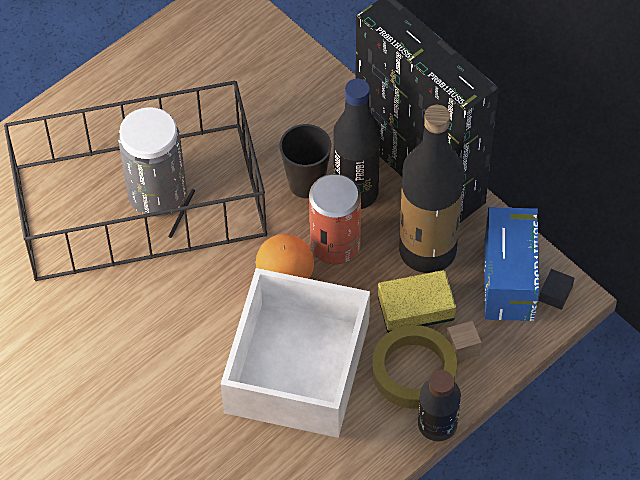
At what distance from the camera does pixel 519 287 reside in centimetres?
245.1

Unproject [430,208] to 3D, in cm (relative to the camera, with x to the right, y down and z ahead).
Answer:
(13.7, -3.9, 242.5)

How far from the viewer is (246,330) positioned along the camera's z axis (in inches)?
96.47

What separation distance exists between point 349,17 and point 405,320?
1325 millimetres

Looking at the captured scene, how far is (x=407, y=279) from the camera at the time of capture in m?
2.511

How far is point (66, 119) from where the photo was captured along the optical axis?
2.692 m

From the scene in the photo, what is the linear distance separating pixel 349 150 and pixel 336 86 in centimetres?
24.4

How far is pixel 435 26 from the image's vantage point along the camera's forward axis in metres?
3.241

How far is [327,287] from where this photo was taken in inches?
96.67

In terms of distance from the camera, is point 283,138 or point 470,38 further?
point 470,38

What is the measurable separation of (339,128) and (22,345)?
19.33 inches

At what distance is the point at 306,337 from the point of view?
2.503 meters

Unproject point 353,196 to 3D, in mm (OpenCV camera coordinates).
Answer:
(42, -55, 2475)

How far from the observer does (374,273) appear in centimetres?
255.7

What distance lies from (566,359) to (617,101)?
55.3 centimetres

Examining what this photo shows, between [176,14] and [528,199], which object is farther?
[528,199]

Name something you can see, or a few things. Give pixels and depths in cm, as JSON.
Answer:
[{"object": "cup", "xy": [304, 157], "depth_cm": 262.1}, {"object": "sponge", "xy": [416, 300], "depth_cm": 249.4}]

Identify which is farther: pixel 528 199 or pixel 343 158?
pixel 528 199
